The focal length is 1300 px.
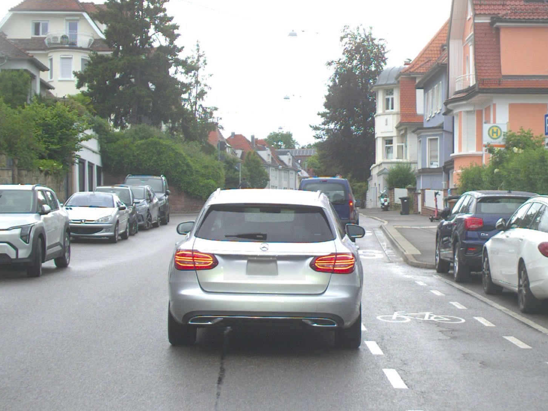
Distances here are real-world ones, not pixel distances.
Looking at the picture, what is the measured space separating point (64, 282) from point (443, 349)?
9.59 metres

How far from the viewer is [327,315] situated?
10736mm

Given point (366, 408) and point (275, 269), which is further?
point (275, 269)

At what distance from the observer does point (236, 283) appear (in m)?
10.9

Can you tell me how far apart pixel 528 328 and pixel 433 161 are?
57.5 m

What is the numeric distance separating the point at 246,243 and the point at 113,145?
5693 cm

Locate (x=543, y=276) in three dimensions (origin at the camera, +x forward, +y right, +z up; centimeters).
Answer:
(1537, 320, -84)

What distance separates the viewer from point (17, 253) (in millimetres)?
21647

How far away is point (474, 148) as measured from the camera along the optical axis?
58.2 m

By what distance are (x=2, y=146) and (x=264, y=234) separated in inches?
1291

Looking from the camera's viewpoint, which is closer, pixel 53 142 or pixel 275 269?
pixel 275 269

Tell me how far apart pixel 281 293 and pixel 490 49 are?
45.9m

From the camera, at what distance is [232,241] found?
10982 millimetres

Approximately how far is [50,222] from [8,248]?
35.6 inches

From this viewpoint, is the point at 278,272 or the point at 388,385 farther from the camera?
the point at 278,272

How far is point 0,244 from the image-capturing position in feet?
70.8

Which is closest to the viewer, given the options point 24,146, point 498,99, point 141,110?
point 24,146

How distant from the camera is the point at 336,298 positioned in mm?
10750

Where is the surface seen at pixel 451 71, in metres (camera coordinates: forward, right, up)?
(71.74, 9.83, 7.37)

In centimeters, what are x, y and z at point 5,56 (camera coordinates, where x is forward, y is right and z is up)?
(6307, -1301, 718)

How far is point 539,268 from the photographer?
15.5 metres

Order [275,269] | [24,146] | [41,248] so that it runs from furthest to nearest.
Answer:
[24,146] → [41,248] → [275,269]

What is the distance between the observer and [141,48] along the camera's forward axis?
7393 cm
